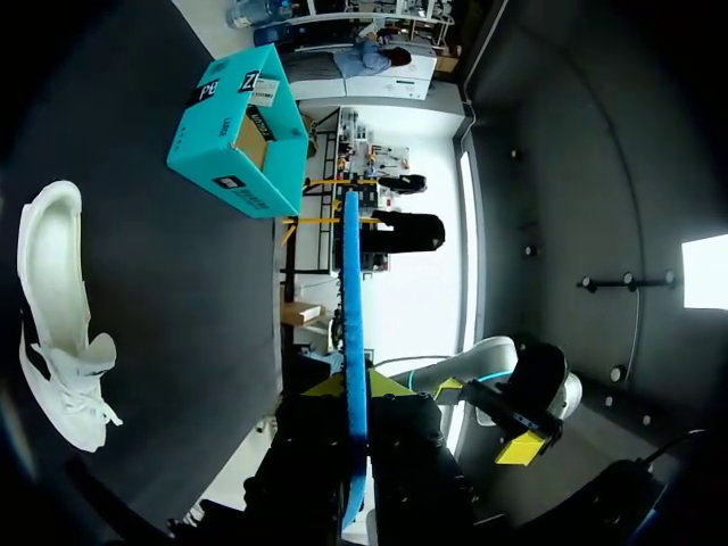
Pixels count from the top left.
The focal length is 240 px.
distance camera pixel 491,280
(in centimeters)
About 286.4 cm.

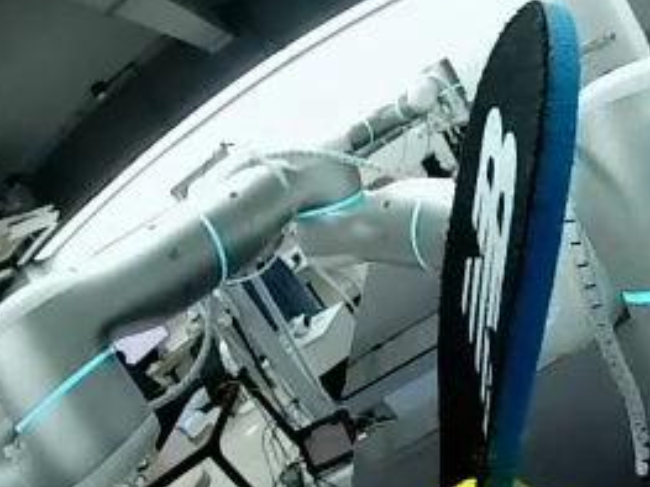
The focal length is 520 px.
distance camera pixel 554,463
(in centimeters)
About 61.3 cm.

